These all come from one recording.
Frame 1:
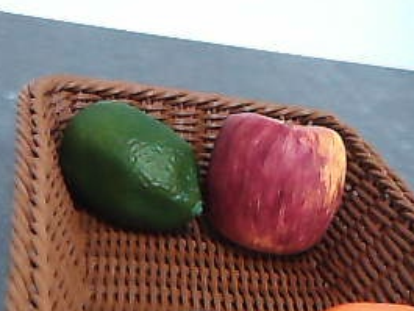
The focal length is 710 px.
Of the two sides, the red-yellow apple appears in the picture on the right.
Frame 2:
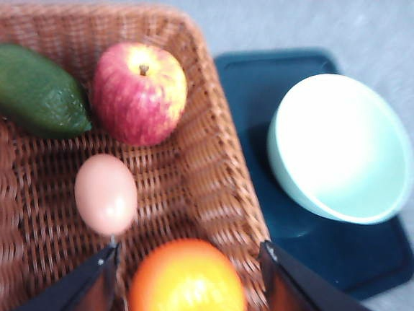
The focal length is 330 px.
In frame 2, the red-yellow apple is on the left.
